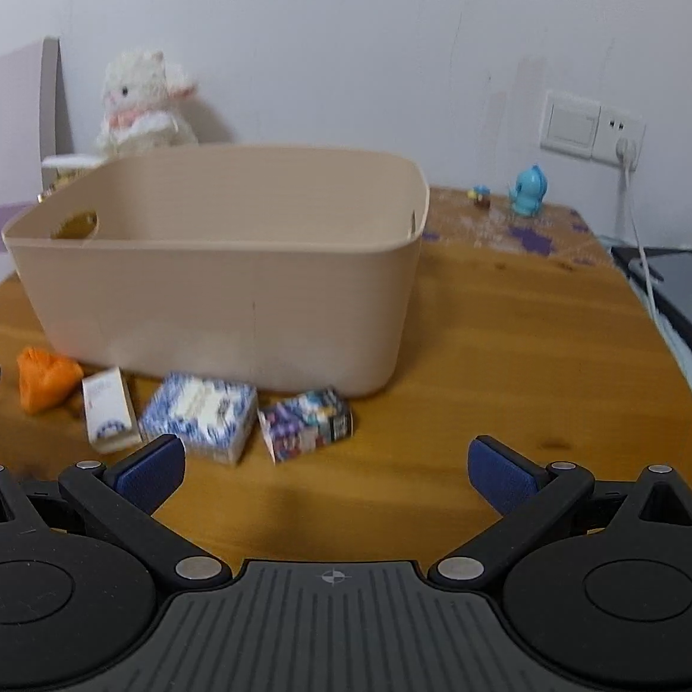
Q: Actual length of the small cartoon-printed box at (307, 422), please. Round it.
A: 0.05 m
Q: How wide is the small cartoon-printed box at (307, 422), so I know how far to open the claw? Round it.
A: 0.03 m
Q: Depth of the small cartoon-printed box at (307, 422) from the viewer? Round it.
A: 0.25 m
